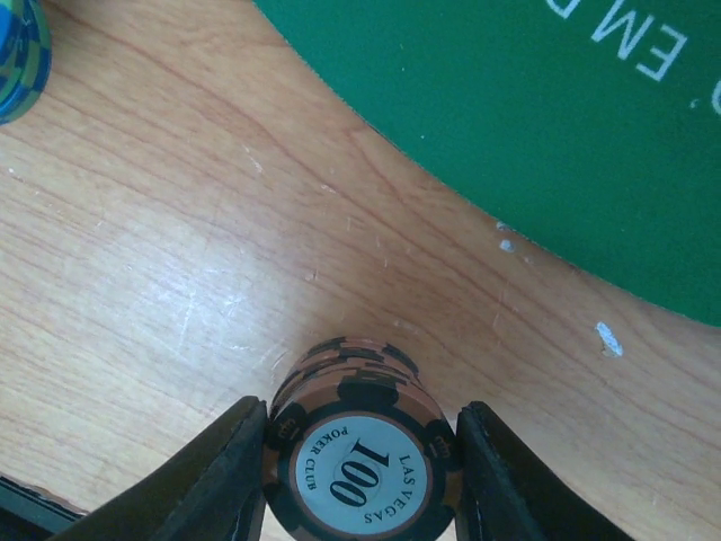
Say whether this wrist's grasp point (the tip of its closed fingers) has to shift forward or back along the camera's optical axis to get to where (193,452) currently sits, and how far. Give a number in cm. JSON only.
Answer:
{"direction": "back", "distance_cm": 3.0}

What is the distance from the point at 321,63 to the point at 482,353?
0.080 metres

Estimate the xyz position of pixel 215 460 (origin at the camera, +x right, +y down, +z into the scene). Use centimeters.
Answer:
(-2.1, 2.8, 6.4)

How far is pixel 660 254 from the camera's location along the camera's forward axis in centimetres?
10.3

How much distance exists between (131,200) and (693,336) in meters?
0.144

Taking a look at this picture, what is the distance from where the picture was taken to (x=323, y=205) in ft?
0.352

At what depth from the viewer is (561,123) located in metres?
0.099

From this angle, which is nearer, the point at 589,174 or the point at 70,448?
the point at 589,174

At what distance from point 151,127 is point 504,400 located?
0.111 m

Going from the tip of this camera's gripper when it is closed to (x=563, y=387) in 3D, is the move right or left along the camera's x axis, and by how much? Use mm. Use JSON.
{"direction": "right", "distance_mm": 51}

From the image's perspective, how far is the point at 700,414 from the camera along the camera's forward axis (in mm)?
111

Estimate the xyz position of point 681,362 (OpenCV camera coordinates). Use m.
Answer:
(0.080, 0.023, 0.109)

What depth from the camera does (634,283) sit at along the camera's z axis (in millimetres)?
105

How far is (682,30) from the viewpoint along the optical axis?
9.5 cm

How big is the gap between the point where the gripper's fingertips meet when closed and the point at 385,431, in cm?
1.4

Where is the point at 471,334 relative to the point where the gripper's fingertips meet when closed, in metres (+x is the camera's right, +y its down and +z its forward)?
(0.027, -0.018, 0.015)

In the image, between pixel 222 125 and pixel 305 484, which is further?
pixel 222 125

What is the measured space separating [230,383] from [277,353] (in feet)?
0.052

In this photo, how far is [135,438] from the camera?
0.121 metres

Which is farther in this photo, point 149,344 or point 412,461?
point 149,344

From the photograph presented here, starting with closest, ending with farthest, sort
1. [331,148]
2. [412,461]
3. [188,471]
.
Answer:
[188,471] → [412,461] → [331,148]

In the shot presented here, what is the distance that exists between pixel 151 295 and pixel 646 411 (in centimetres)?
13.1

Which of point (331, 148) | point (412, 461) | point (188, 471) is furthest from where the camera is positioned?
point (331, 148)

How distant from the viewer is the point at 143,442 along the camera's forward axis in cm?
12.1

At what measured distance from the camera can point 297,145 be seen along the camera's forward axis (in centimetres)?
10.5

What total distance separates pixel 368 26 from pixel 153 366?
0.330 ft

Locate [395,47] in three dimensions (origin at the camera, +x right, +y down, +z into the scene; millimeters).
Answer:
(8, -50, 99)
